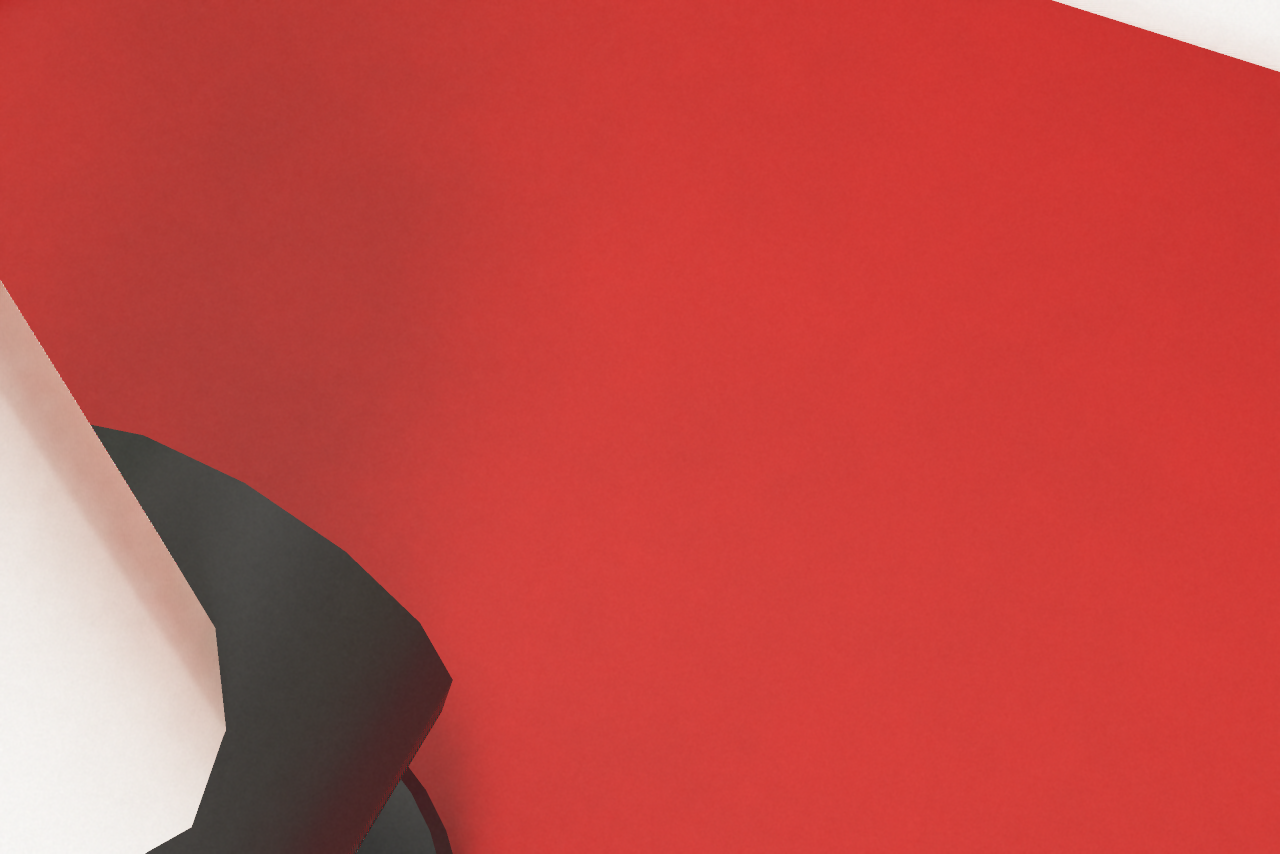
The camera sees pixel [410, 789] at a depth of 52.6 centimetres.
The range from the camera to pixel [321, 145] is 67.5 centimetres.
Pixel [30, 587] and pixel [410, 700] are 12.5 centimetres apart.
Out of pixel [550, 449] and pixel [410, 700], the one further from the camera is pixel [550, 449].
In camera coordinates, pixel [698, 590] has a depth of 59.3 centimetres.
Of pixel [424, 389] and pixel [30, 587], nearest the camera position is pixel [30, 587].
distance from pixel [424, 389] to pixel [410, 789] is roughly 14.6 centimetres
